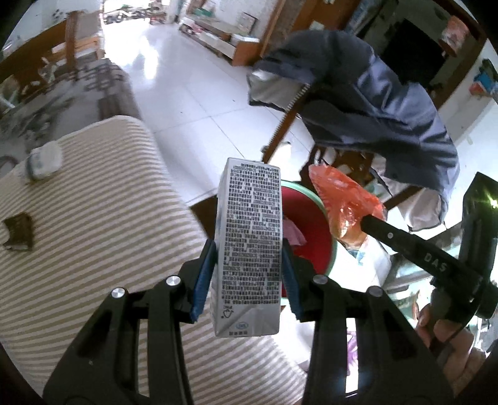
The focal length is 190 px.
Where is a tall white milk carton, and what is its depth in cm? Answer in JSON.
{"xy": [246, 287], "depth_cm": 9.7}
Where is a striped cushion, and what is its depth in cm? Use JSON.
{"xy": [111, 221], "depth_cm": 18.8}
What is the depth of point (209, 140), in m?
1.295
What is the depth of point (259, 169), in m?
0.124
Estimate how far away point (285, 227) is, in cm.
43.5
